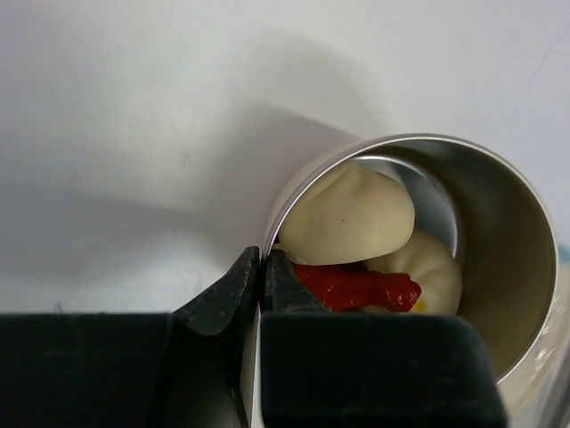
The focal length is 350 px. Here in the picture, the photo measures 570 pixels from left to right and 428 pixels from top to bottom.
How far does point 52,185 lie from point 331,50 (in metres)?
0.142

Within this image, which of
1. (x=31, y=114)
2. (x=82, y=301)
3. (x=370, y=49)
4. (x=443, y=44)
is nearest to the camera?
(x=31, y=114)

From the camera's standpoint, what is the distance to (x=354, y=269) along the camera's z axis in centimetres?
15.9

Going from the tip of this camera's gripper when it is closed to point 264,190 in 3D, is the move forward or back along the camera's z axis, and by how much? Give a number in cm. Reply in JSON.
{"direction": "forward", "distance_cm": 3.0}

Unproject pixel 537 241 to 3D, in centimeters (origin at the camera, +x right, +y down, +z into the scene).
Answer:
(10.5, 1.0, 14.0)

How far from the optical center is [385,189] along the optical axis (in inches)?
5.73

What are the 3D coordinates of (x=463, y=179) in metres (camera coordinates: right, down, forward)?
(0.084, -0.017, 0.158)

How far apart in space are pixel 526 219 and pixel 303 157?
0.104 m

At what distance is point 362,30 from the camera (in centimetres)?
18.2

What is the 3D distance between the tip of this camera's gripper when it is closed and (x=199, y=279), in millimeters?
45

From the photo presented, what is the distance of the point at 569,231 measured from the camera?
36.5 centimetres

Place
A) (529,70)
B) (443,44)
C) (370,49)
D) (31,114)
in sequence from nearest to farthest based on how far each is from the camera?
(31,114) < (370,49) < (443,44) < (529,70)

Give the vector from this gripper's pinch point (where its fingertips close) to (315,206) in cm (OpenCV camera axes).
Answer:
(2.0, -2.1, -0.9)

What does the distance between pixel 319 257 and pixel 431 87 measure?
0.144 m

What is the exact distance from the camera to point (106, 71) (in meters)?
0.133

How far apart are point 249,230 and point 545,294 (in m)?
0.132

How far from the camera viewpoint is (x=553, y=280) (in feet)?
0.450

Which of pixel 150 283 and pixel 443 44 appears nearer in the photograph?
pixel 150 283

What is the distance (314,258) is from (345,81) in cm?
10.0

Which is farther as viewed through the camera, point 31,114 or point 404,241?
point 404,241

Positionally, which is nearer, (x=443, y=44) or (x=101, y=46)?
(x=101, y=46)

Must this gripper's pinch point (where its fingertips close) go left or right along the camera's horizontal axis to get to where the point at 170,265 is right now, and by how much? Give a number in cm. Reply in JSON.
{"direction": "left", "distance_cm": 4.6}

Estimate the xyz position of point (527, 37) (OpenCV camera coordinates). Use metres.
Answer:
(0.179, -0.129, 0.248)

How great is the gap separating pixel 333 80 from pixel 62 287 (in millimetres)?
160

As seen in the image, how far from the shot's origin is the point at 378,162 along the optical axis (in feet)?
0.564

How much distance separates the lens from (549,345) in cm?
40.2

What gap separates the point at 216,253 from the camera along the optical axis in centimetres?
17.6
